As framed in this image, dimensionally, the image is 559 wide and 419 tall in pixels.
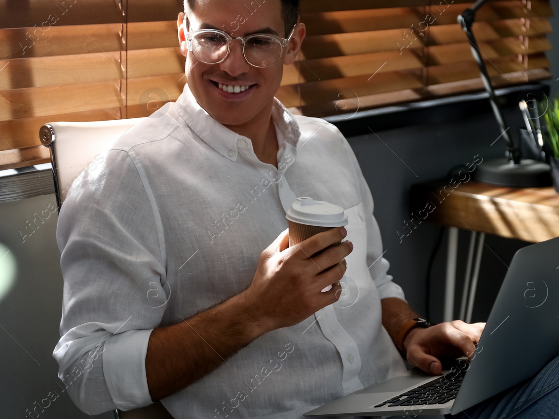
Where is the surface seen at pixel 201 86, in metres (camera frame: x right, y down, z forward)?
(-0.15, -0.24, 1.22)

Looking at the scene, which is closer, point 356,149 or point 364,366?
point 364,366

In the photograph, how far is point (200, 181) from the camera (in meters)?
1.17

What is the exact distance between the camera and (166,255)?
3.60ft

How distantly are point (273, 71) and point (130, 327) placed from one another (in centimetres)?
56

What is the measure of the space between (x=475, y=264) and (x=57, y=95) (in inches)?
66.3

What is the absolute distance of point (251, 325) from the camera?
1024 mm

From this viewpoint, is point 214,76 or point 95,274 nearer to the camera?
point 95,274

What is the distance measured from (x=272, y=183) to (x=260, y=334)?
0.34 meters

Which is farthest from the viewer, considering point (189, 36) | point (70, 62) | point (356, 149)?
point (356, 149)

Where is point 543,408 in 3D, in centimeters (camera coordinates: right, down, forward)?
(44, 33, 109)

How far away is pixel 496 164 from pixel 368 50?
0.58 m

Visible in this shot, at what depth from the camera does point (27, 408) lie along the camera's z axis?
56.1 inches

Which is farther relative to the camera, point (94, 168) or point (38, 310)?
point (38, 310)

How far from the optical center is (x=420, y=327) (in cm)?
133

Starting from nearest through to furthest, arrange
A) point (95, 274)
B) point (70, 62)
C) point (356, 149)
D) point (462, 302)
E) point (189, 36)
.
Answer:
point (95, 274) < point (189, 36) < point (70, 62) < point (356, 149) < point (462, 302)

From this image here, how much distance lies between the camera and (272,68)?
1.23 m

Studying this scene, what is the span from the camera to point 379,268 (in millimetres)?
1470

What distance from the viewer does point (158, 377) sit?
1010 mm

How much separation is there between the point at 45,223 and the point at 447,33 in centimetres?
161

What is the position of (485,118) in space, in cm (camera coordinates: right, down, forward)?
(79, -35, 250)

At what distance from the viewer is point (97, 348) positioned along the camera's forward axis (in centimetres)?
99

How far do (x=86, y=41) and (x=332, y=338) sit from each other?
85cm
